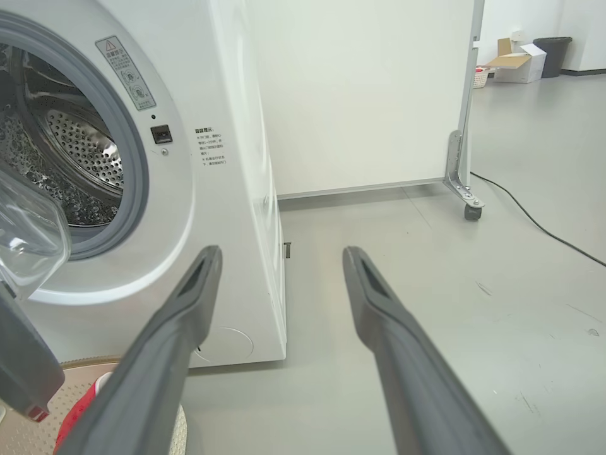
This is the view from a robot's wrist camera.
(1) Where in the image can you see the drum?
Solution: x=55, y=146
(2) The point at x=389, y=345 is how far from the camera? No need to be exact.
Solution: 7 cm
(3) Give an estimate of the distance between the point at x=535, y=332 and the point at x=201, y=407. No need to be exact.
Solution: 66 cm
